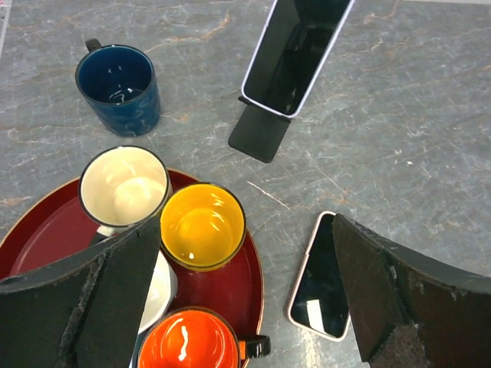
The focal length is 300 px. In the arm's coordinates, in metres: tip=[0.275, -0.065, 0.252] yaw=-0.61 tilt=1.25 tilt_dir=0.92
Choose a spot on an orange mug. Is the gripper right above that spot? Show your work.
Orange mug: at (185, 346)
Spot straight below the gripper: (229, 262)
Offset right in the picture ≈ -0.038 m
Offset up in the picture ≈ -0.074 m
Picture right, in the arm's axes = (cos(yaw), sin(yaw)) = (cos(-0.61), sin(-0.61)) = (0.820, -0.573)
Picture up, in the arm's axes = (-sin(yaw), cos(yaw)) = (0.573, 0.820)
Move = offset right × picture right + offset up × picture up = -0.038 × (0.820, -0.573) + (-0.074) × (0.573, 0.820) = (-0.074, -0.039) m
New position = tip + move = (0.275, -0.065) + (-0.074, -0.039) = (0.201, -0.104) m
Length of the move = √((-0.074)² + (-0.039)²) = 0.084 m
Lined up (within 0.02 m)? 0.084 ≥ 0.02, so no
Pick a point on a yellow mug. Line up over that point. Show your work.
Yellow mug: at (201, 225)
Spot straight below the gripper: (229, 262)
Offset right in the picture ≈ -0.033 m
Offset up in the picture ≈ 0.054 m
Picture right, in the arm's axes = (cos(yaw), sin(yaw)) = (cos(-0.61), sin(-0.61)) = (0.820, -0.573)
Picture up, in the arm's axes = (-sin(yaw), cos(yaw)) = (0.573, 0.820)
Move = offset right × picture right + offset up × picture up = -0.033 × (0.820, -0.573) + 0.054 × (0.573, 0.820) = (0.004, 0.063) m
New position = tip + move = (0.275, -0.065) + (0.004, 0.063) = (0.279, -0.002) m
Length of the move = √(0.004² + 0.063²) = 0.063 m
Already lined up (within 0.02 m)? 0.063 ≥ 0.02, so no
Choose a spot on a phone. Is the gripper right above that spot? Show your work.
Phone: at (299, 54)
Spot straight below the gripper: (229, 262)
Offset right in the picture ≈ 0.069 m
Offset up in the picture ≈ 0.218 m
Picture right, in the arm's axes = (cos(yaw), sin(yaw)) = (cos(-0.61), sin(-0.61)) = (0.820, -0.573)
Picture up, in the arm's axes = (-sin(yaw), cos(yaw)) = (0.573, 0.820)
Move = offset right × picture right + offset up × picture up = 0.069 × (0.820, -0.573) + 0.218 × (0.573, 0.820) = (0.181, 0.139) m
New position = tip + move = (0.275, -0.065) + (0.181, 0.139) = (0.456, 0.074) m
Length of the move = √(0.181² + 0.139²) = 0.228 m
Lined up (within 0.02 m)? 0.228 ≥ 0.02, so no
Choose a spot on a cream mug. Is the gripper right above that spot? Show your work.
Cream mug: at (124, 188)
Spot straight below the gripper: (229, 262)
Offset right in the picture ≈ -0.127 m
Offset up in the picture ≈ 0.093 m
Picture right, in the arm's axes = (cos(yaw), sin(yaw)) = (cos(-0.61), sin(-0.61)) = (0.820, -0.573)
Picture up, in the arm's axes = (-sin(yaw), cos(yaw)) = (0.573, 0.820)
Move = offset right × picture right + offset up × picture up = -0.127 × (0.820, -0.573) + 0.093 × (0.573, 0.820) = (-0.051, 0.149) m
New position = tip + move = (0.275, -0.065) + (-0.051, 0.149) = (0.224, 0.084) m
Length of the move = √((-0.051)² + 0.149²) = 0.157 m
Lined up (within 0.02 m)? 0.157 ≥ 0.02, so no
